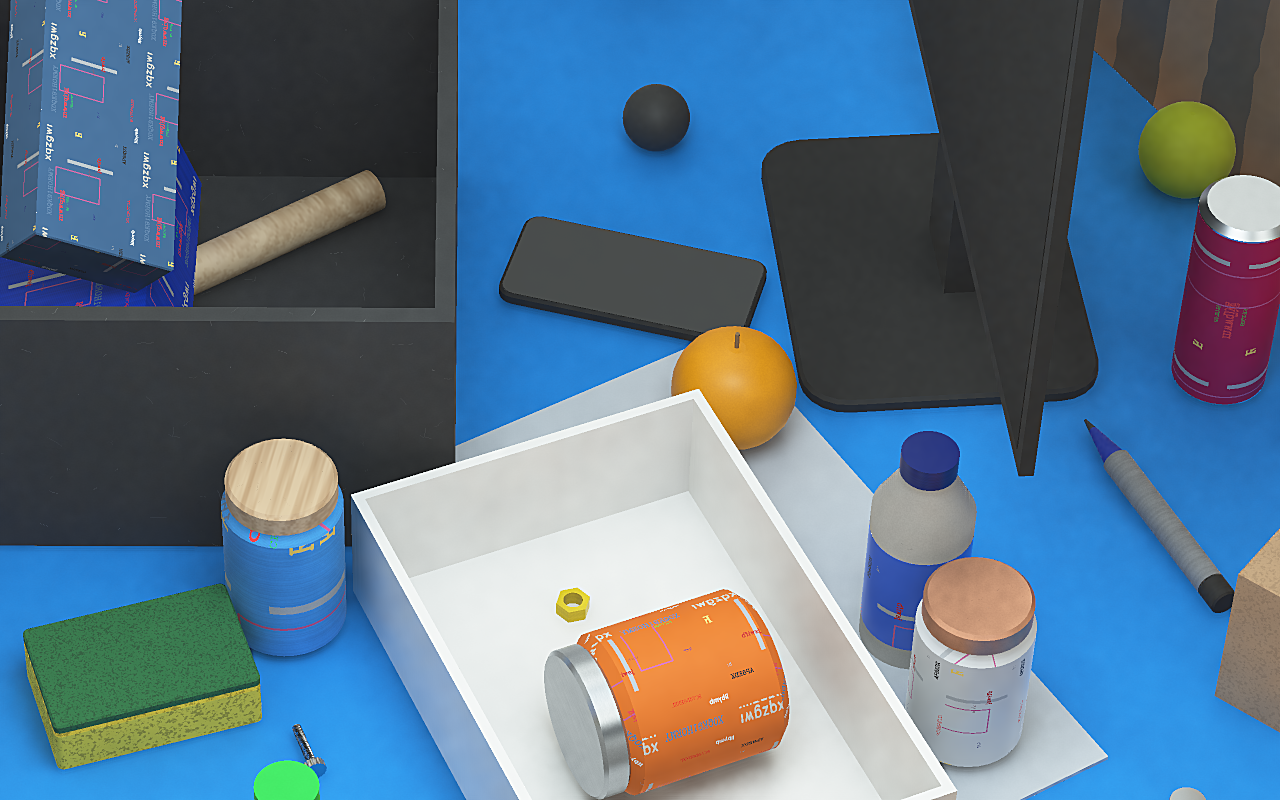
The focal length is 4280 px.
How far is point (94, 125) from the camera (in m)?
2.274
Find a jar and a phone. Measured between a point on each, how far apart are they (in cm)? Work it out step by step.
Jar: at (972, 660), depth ≈ 214.4 cm
Phone: at (630, 280), depth ≈ 244.0 cm
Offset in the image plane ≈ 26.3 cm
Depth offset = 244.0 - 214.4 = 29.6 cm
Total distance = √(offset in the image plane² + depth offset²) = √(26.3² + 29.6²) = 39.6 cm
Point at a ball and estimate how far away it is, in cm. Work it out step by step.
Location: (1186, 149)
Edge pixels: (1146, 176), (1225, 120)
Size in the image = √((1225 - 1146)² + (176 - 120)²) = 97 px
Real size ≈ 5.6 cm
Depth = focal length × real size / size in the image = 4280 × 5.6 / 97 = 247.1 cm
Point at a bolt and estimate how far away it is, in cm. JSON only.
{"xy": [308, 753], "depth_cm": 219.3}
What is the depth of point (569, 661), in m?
2.139
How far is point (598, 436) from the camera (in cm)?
227.0
